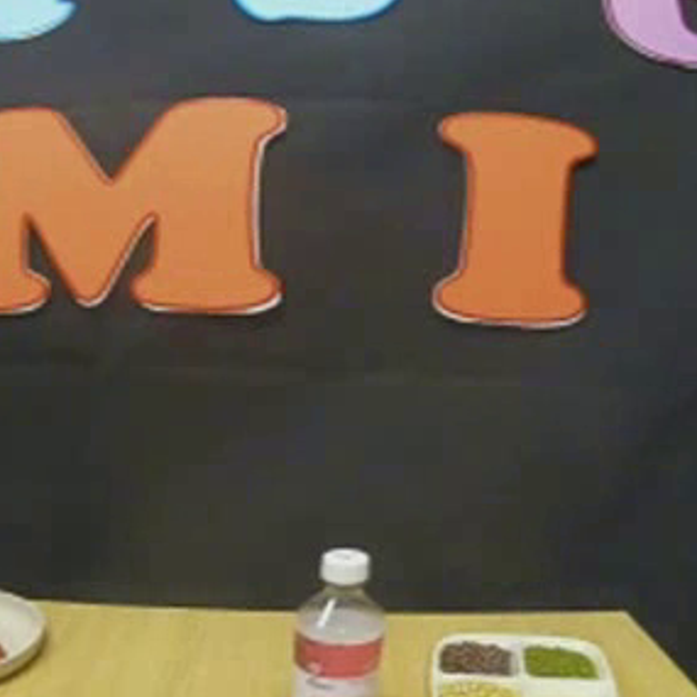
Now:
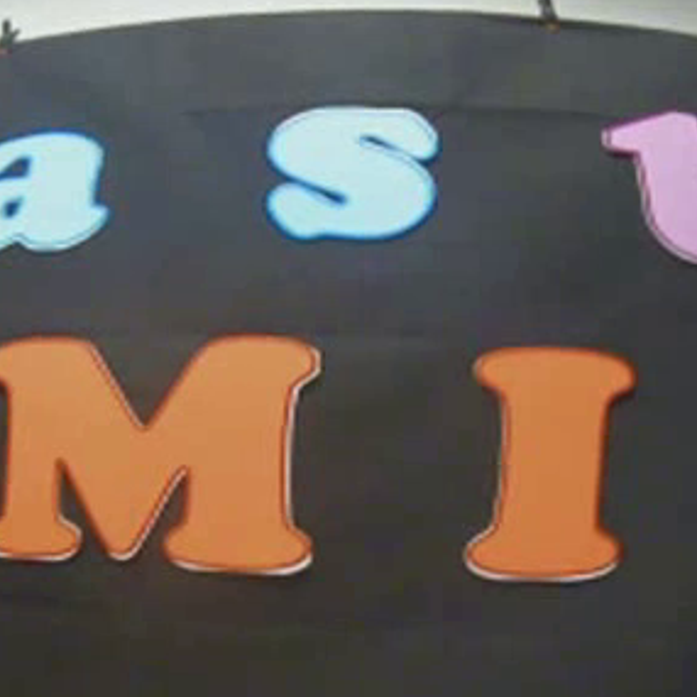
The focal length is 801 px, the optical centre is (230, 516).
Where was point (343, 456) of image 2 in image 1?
[310, 203]
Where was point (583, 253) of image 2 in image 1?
[546, 42]
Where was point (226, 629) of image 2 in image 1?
[195, 371]
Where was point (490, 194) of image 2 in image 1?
out of view
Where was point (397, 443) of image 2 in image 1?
[362, 196]
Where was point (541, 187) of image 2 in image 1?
out of view
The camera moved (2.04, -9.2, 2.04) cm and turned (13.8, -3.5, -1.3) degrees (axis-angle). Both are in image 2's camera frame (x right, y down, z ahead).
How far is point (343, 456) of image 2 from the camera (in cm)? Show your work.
In image 1: (310, 203)
Lens distortion: too large to triangulate
Estimated depth ≈ 74.4 cm
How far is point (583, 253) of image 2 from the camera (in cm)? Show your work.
In image 1: (546, 42)
Lens distortion: too large to triangulate
Estimated depth ≈ 69.3 cm
